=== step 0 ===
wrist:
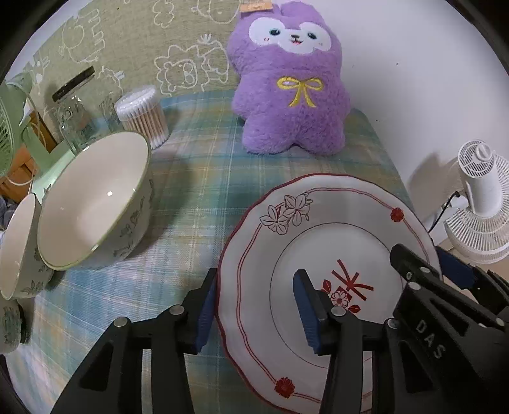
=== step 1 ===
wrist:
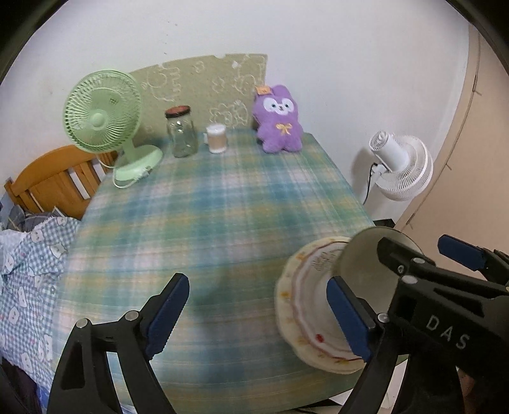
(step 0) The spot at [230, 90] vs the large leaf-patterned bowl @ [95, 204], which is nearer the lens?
The large leaf-patterned bowl @ [95, 204]
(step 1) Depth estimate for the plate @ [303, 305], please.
Roughly 0.225 meters
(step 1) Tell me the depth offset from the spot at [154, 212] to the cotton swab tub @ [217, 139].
Roughly 0.111 meters
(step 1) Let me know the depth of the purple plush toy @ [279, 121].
Roughly 0.487 meters
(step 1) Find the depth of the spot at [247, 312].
Roughly 0.264 meters
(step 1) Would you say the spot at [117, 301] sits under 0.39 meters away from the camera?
Yes
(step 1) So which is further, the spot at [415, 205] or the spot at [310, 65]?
The spot at [415, 205]
